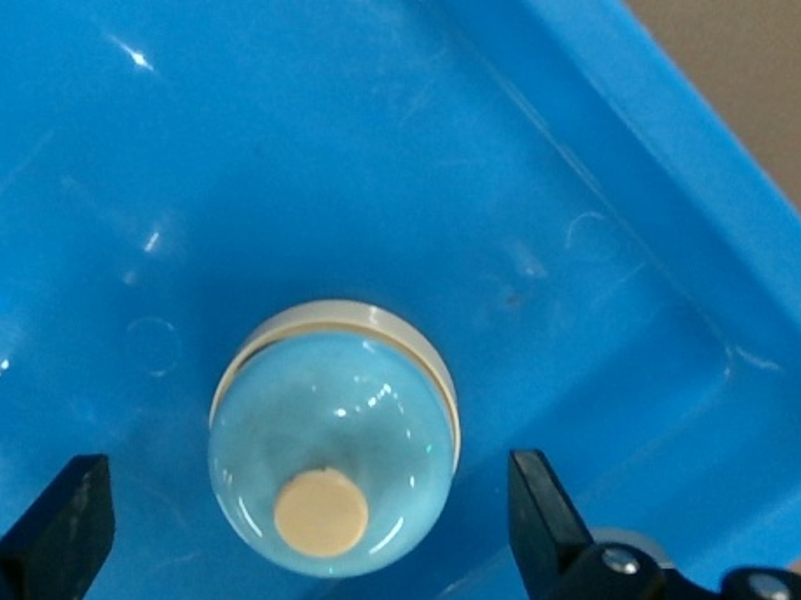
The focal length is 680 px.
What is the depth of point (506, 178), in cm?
16.8
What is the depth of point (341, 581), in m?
0.194
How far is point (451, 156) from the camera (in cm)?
16.8
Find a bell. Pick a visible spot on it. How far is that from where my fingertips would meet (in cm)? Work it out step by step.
Where the fingertips would meet: pixel (308, 464), depth ≈ 16.4 cm
Bell: pixel (335, 429), depth ≈ 14.9 cm
Forward = object depth - fingertip depth = 14.9 - 16.4 = -1.5 cm
Right of the fingertips ≈ 0.7 cm
Down from the fingertips ≈ -1.3 cm
Total distance = sqrt(forward^2 + right^2 + down^2) = sqrt((-1.5)^2 + 0.7^2 + (-1.3)^2) = 2.1 cm
